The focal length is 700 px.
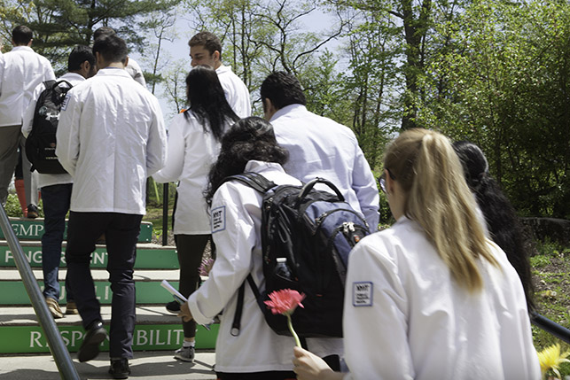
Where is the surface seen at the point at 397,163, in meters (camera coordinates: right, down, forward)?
(0.30, -0.07, 1.85)

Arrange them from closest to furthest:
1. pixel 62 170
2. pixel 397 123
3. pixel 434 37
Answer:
pixel 62 170 → pixel 434 37 → pixel 397 123

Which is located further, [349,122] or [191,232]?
[349,122]

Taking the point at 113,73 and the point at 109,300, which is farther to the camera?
the point at 109,300

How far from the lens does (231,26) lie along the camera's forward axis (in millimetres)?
29728

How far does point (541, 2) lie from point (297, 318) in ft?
34.8

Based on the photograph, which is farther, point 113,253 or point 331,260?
point 113,253

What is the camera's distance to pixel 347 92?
89.0ft

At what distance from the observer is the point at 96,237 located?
4.16m

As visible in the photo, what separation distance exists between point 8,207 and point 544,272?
7.92 metres

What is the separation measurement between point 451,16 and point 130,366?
61.0ft

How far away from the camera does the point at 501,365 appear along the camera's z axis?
5.63ft

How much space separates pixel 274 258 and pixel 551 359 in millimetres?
1085

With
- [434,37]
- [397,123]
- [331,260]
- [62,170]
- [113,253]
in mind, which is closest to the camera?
[331,260]

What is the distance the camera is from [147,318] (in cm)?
508

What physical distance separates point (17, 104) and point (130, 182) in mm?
3180

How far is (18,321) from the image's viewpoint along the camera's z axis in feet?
15.5

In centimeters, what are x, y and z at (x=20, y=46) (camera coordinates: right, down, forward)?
(-263, -143, 702)

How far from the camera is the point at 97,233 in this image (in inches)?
164

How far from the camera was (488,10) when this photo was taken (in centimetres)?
1211

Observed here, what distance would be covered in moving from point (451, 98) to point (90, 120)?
33.7 feet

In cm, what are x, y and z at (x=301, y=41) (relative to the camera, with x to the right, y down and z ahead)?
(75, -660, 3114)

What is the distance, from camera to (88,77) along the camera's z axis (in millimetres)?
5618
